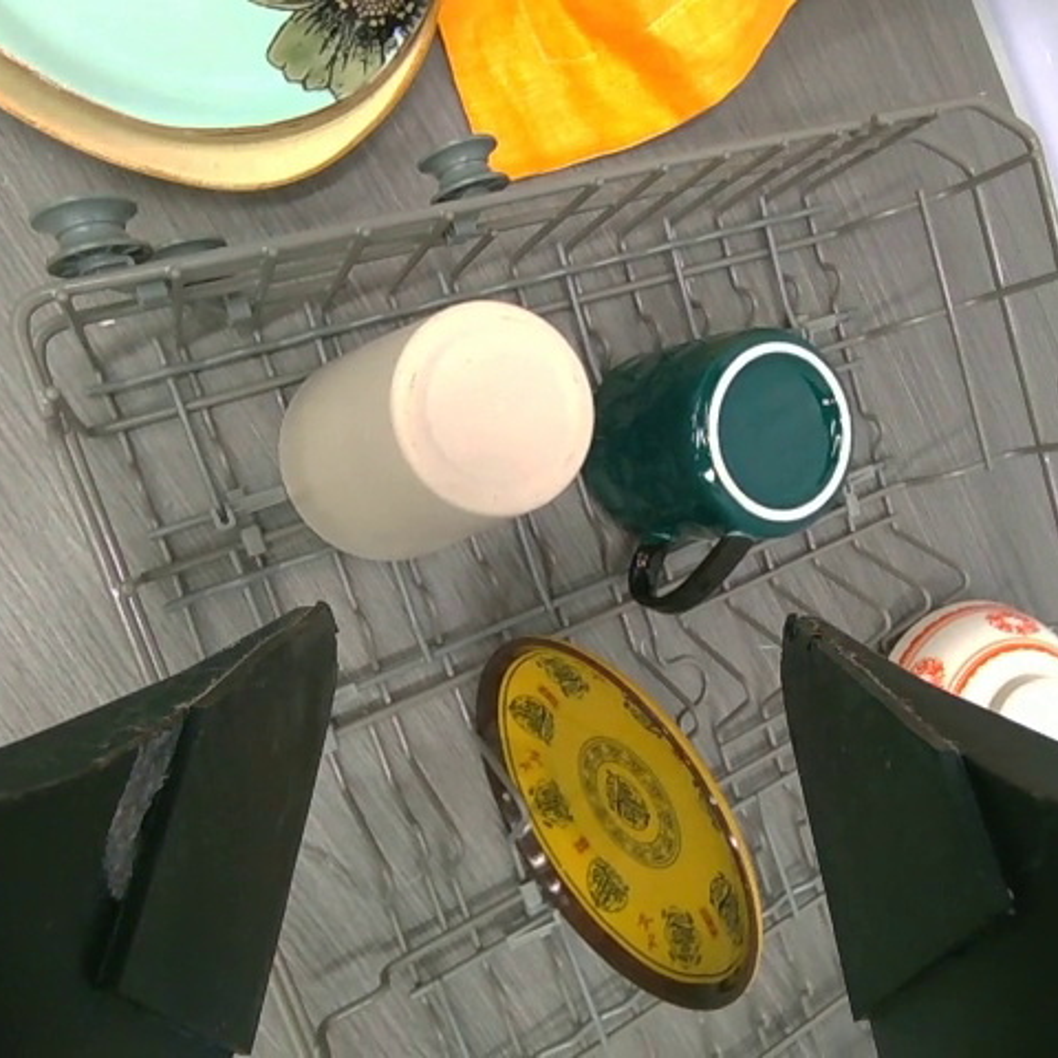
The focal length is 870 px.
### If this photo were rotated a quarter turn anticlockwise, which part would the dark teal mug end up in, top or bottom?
Top

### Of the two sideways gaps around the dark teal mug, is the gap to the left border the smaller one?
No

